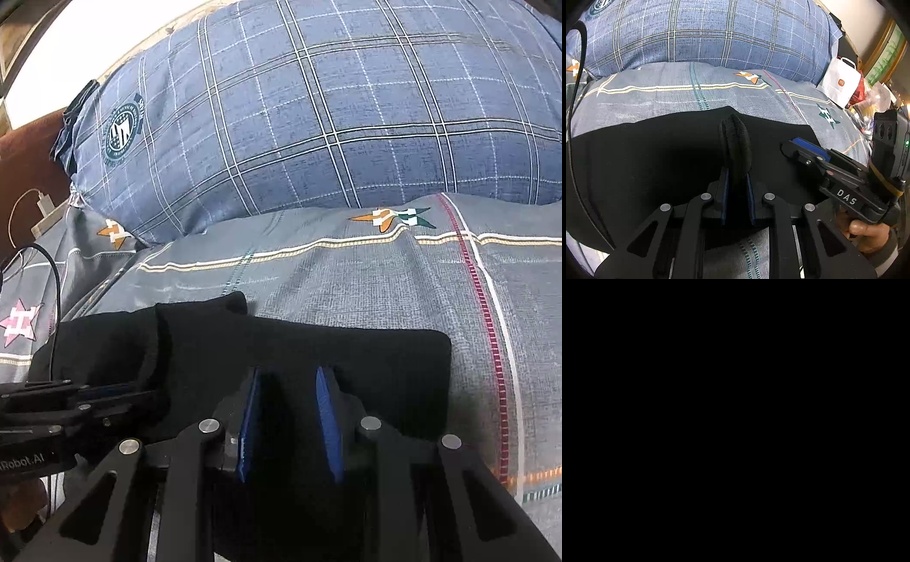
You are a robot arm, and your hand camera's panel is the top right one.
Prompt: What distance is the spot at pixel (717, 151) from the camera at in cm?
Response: 13.4cm

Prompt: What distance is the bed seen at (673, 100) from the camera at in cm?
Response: 18.4cm

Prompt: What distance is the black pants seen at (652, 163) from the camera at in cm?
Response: 10.5cm

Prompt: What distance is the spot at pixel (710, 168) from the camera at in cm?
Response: 12.3cm

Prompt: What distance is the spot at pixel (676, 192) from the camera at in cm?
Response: 10.1cm

